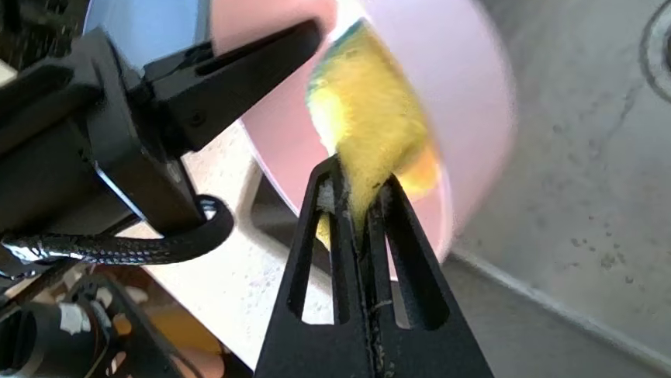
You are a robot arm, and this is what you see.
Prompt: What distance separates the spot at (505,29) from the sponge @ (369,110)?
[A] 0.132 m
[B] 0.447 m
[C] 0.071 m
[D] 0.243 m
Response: B

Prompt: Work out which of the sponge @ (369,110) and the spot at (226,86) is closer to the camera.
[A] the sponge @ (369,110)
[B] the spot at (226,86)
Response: A

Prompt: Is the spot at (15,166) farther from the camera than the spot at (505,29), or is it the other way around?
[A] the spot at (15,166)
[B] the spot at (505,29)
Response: B

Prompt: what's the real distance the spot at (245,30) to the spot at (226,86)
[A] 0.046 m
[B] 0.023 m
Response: B

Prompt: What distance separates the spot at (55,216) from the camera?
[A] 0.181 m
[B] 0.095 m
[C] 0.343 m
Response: A

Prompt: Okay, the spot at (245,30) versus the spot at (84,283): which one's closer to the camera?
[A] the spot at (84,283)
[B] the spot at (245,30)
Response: B

